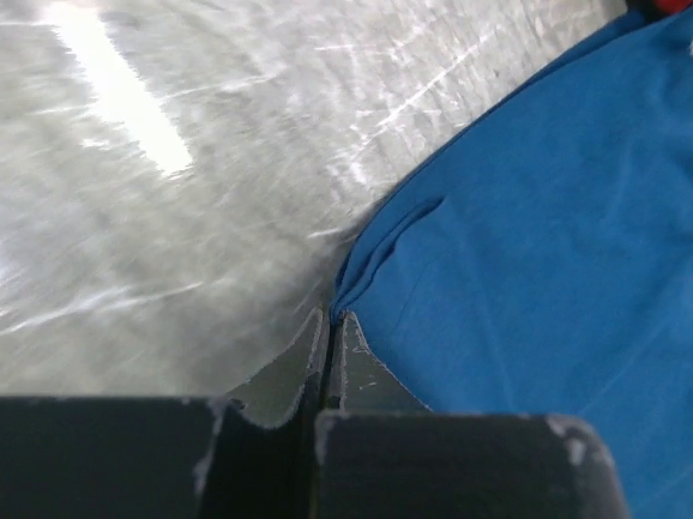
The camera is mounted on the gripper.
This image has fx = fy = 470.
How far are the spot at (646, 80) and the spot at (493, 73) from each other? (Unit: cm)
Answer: 12
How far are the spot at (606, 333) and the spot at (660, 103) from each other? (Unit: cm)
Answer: 15
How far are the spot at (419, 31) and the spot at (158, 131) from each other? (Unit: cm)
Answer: 12
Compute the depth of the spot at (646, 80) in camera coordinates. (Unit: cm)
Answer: 28
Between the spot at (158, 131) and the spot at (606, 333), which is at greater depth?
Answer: spot at (606, 333)
